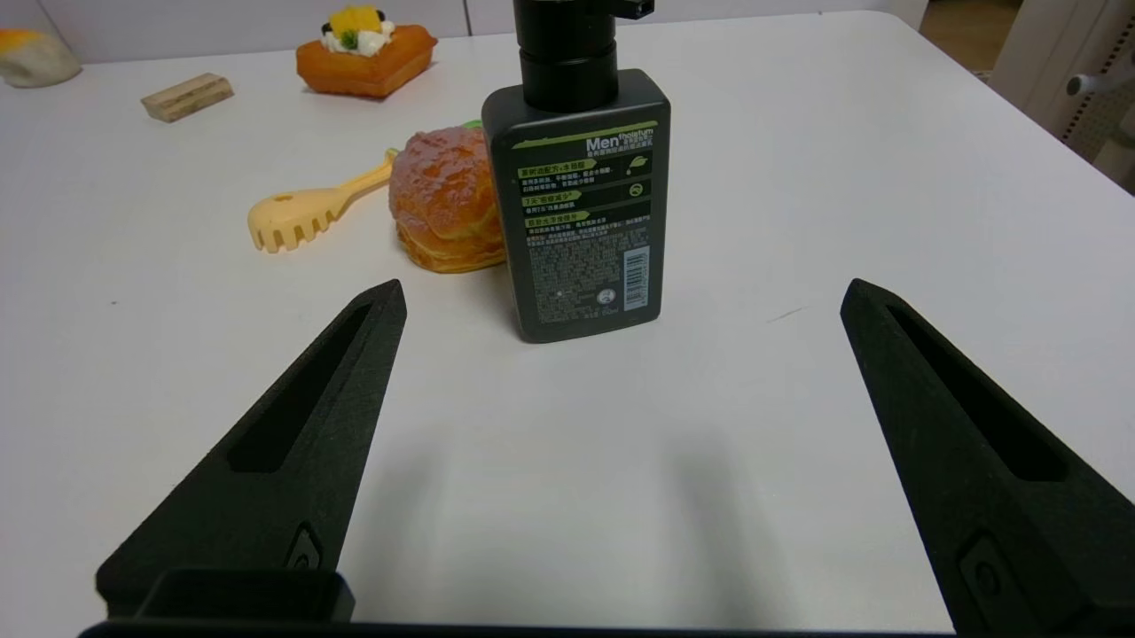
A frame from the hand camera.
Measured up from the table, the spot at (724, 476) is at 0.0 cm.
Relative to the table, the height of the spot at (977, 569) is 10.9 cm.
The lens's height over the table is 18.8 cm.
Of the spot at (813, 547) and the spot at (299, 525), the spot at (813, 547) is lower.
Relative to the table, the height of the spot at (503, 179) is 8.5 cm.
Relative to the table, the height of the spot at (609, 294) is 2.3 cm.
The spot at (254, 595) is 13.0 cm above the table.
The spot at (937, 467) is 11.0 cm above the table.
